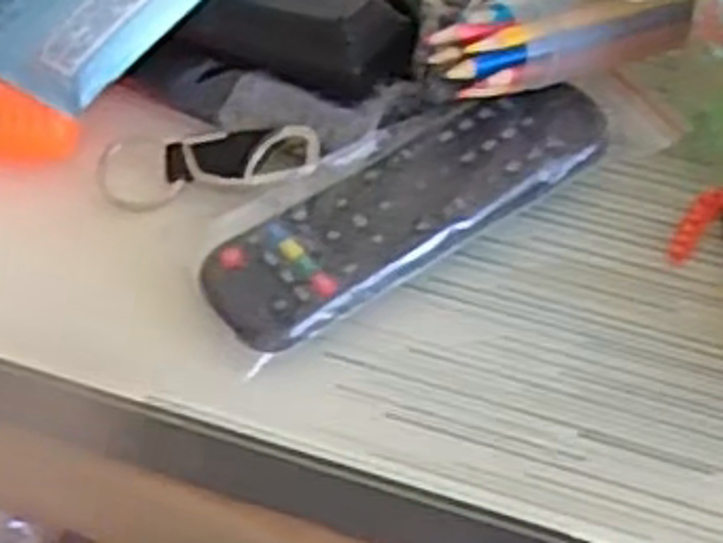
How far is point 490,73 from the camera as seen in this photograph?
410 millimetres

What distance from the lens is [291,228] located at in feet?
1.312

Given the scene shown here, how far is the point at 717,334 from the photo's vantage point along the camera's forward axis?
39.5cm

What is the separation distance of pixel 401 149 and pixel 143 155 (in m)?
0.093

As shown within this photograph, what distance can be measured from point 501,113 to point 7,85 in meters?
0.174

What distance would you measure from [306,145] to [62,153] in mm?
87

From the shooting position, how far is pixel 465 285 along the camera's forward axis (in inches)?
15.95

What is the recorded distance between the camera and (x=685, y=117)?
42.9 cm

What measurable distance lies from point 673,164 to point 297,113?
13.5cm

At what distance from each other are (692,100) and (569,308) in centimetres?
9.2

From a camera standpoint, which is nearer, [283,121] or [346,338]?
[346,338]

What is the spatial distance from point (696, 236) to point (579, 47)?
0.078m

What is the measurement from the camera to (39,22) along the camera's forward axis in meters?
0.441

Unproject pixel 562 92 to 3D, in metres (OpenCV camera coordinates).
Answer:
(0.072, -0.064, 0.431)

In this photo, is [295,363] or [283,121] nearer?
[295,363]

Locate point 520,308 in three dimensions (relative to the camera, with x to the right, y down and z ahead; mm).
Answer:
(53, 12, 404)

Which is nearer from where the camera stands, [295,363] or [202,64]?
[295,363]

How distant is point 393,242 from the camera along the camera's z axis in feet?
1.294

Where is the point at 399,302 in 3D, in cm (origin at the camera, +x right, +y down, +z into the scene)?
(1.2, 1.0, 39.8)

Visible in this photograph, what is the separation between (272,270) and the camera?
389 millimetres

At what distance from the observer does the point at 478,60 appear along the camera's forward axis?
41.1cm
